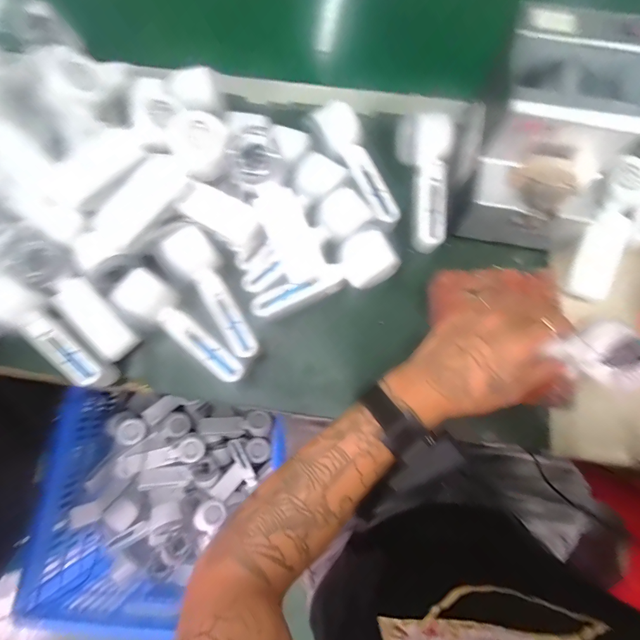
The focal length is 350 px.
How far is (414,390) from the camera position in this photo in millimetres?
305

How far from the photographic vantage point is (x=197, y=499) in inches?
31.16

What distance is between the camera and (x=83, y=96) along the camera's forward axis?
38.3 cm

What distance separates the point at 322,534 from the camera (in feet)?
0.955

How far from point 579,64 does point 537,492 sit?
508 millimetres

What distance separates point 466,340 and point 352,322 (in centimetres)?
14.9

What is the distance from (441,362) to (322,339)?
6.10 inches

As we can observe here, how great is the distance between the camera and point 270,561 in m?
0.276

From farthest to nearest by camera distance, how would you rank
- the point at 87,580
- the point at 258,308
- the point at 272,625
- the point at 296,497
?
1. the point at 87,580
2. the point at 258,308
3. the point at 296,497
4. the point at 272,625

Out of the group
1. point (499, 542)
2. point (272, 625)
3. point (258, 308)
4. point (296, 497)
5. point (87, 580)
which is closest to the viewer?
point (272, 625)

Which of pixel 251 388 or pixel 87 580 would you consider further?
pixel 87 580

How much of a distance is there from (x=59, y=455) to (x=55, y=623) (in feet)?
0.894

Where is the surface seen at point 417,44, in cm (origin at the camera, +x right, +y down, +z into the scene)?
(26.2, -74.2, 95.3)

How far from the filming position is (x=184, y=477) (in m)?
0.766

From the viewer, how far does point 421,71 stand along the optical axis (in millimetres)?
1017

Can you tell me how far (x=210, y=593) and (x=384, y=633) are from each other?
0.130 meters

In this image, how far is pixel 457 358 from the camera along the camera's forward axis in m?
0.304

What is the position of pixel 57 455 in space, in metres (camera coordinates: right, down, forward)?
(-0.514, 0.266, 0.696)

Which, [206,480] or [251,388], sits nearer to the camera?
[251,388]

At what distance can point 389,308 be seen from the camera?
16.49 inches

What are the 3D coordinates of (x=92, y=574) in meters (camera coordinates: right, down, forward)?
(-0.467, 0.523, 0.729)

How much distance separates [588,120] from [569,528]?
19.69 inches

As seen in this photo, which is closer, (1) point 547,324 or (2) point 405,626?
(2) point 405,626
